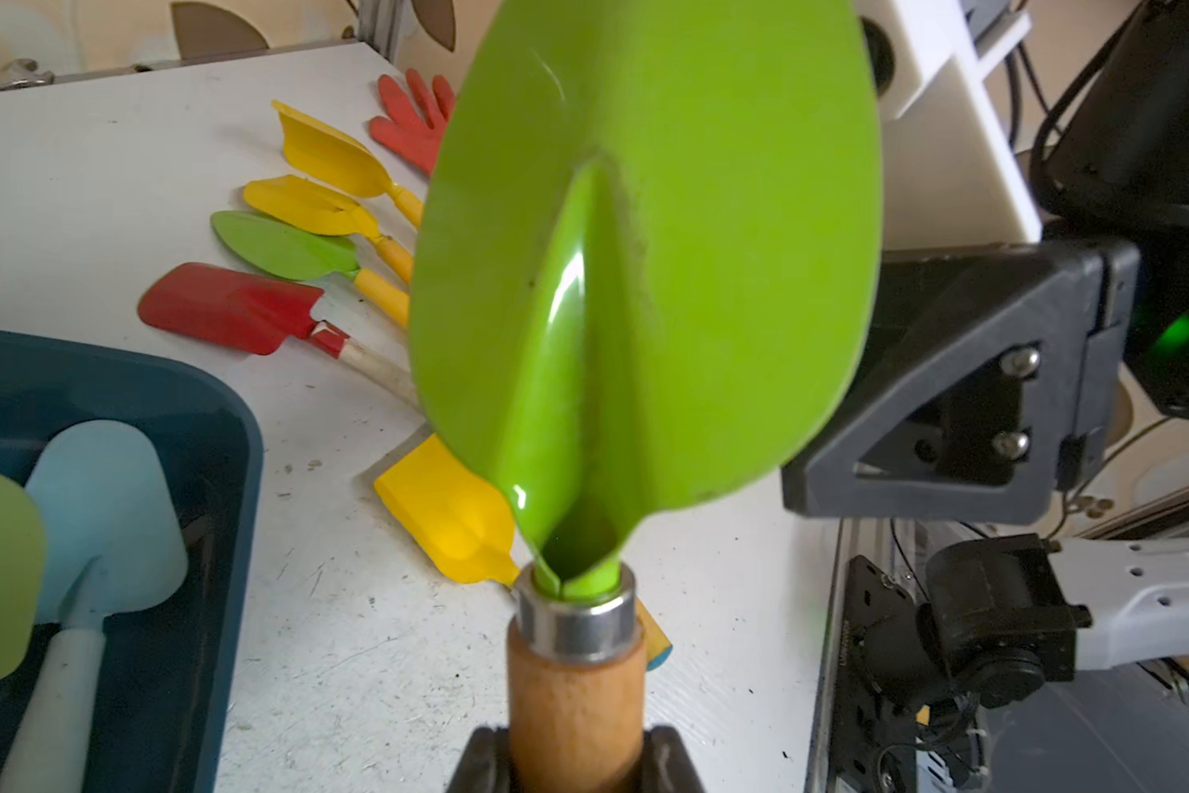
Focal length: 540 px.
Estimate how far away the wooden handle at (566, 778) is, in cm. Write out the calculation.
Actual span ≈ 1.7 cm
Opposite edges: (517, 778), (636, 778)
Apparent span = 636 - 517 = 119 px
Distance from the camera = focal length · actual span / apparent span = 540 · 1.7 / 119 = 7.7 cm
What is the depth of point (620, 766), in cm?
7.8
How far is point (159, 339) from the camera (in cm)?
32.9
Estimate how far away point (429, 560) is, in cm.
33.0
